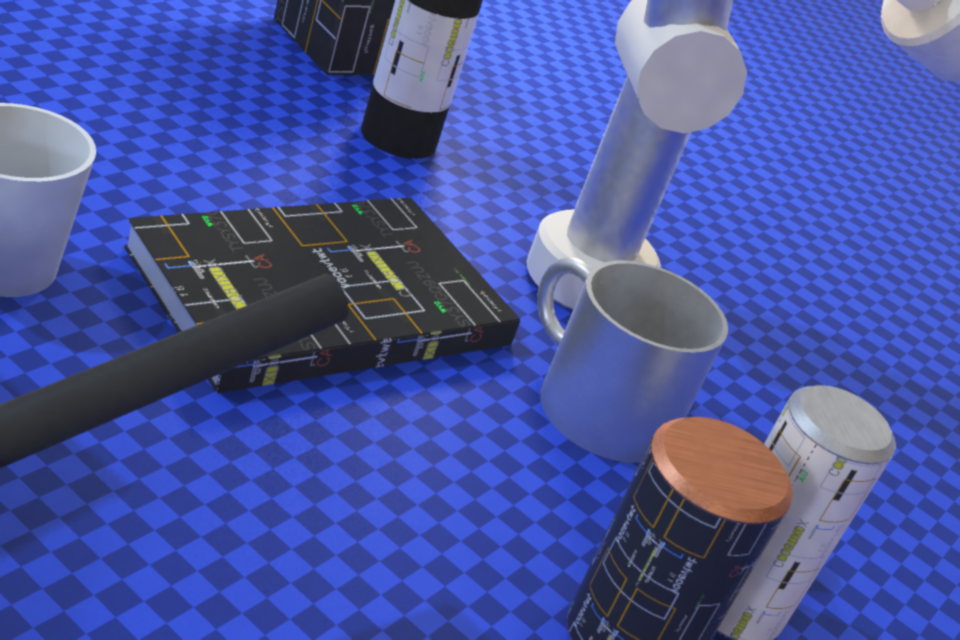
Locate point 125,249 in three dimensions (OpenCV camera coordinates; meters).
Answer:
(-0.211, -0.042, 0.770)

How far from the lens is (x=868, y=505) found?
78.3 cm

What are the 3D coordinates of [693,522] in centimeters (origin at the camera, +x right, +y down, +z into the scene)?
(9.0, 8.6, 54.5)

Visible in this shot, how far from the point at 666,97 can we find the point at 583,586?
0.31m

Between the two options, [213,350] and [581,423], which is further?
[581,423]

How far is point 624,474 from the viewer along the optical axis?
0.74 m

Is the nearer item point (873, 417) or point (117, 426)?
point (873, 417)

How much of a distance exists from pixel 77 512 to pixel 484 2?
81.1 centimetres

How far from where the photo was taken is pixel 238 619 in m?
0.57

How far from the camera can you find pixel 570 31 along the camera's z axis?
4.197ft

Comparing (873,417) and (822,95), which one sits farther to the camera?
(822,95)

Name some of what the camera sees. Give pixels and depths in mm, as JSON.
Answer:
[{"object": "mug", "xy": [618, 367], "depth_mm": 712}]

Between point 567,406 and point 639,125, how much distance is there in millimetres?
187

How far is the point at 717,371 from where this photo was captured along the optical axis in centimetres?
85.5

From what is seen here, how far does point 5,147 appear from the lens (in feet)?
2.34

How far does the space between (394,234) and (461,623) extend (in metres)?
0.30

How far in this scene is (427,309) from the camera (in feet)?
2.54

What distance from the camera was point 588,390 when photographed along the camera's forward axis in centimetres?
72.9
